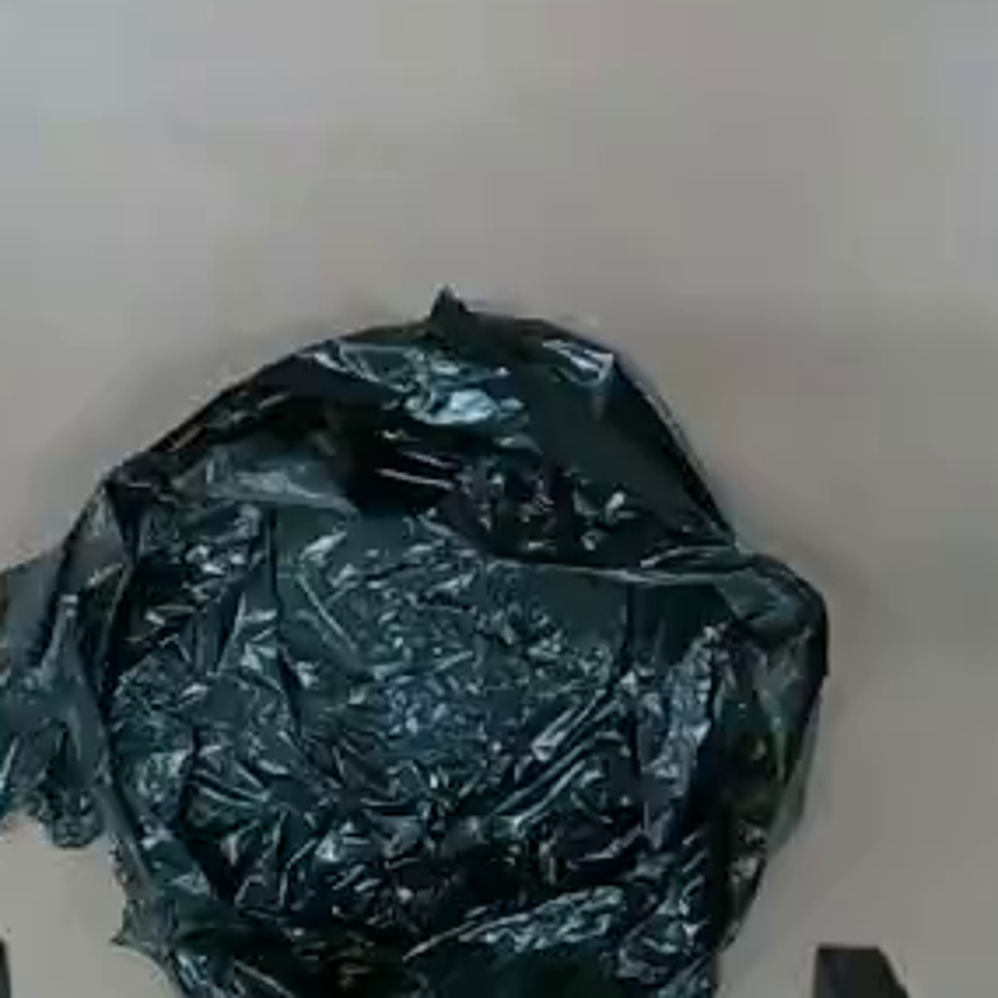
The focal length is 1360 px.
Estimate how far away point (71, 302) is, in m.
0.58
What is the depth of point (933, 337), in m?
0.60
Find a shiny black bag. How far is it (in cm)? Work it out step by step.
Pixel: (411, 674)
Opposite edges: (124, 466), (719, 944)
Span in pixels = sqrt((719 - 124)^2 + (944 - 466)^2) = 763 px
True span ≈ 33.7 cm
Depth = focal length * true span / span in pixels = 1360 * 33.7 / 763 = 60.1 cm
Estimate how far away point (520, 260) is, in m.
0.58
